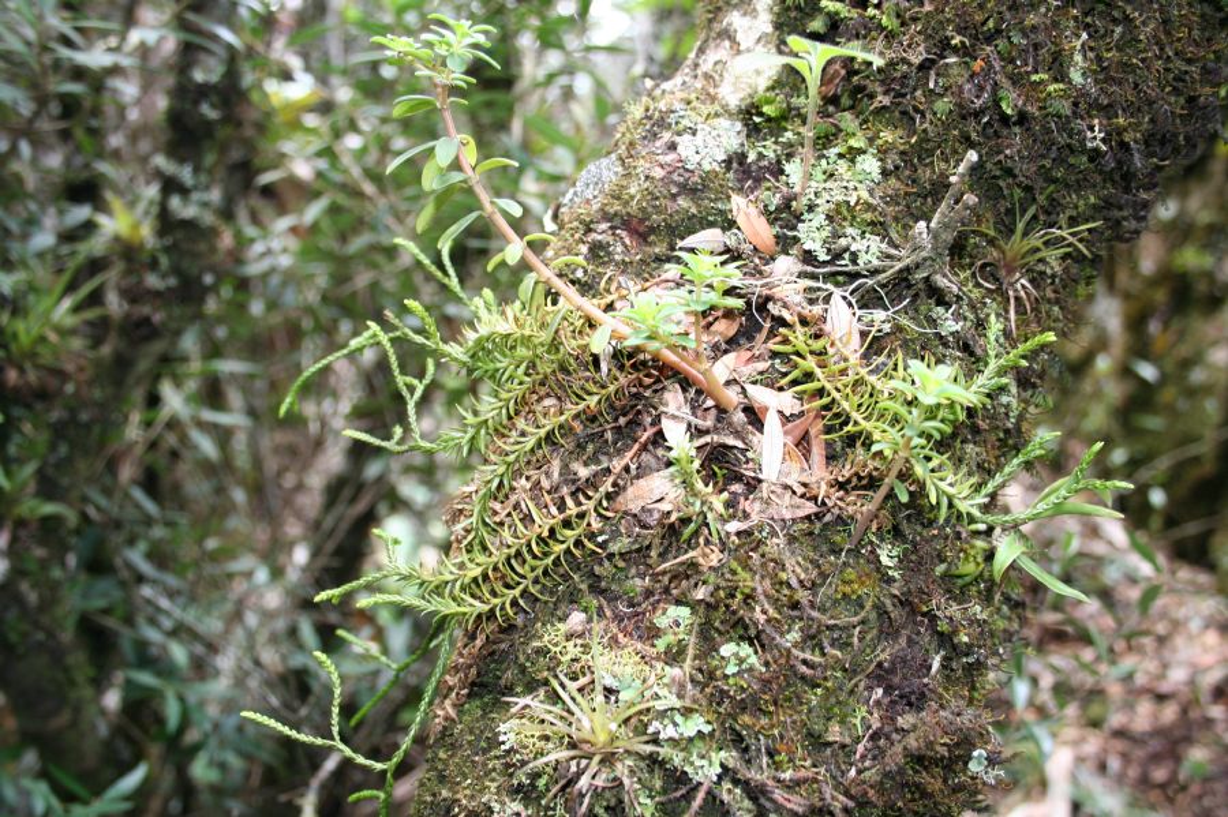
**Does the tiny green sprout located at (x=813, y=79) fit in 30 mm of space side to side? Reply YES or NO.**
NO

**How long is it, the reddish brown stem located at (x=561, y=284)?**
about 180 mm

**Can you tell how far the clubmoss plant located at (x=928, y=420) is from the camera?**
about 449 mm

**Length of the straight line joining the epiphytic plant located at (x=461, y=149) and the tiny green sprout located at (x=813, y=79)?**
about 154 mm

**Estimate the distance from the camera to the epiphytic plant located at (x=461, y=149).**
about 470 mm

